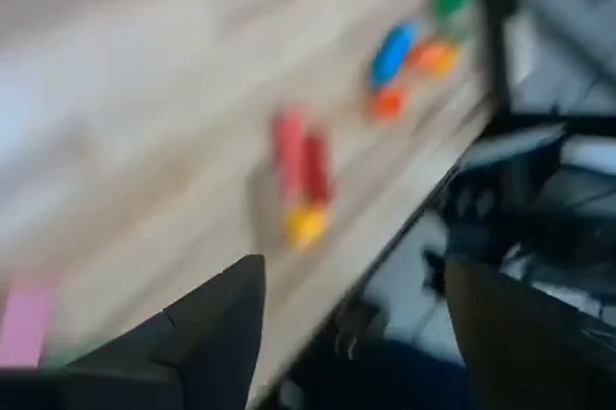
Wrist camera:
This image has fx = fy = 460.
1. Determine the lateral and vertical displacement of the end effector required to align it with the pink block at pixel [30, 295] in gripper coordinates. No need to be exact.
Left by 0.19 m; down by 0.10 m
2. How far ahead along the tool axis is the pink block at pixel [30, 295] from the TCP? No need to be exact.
About 0.14 m
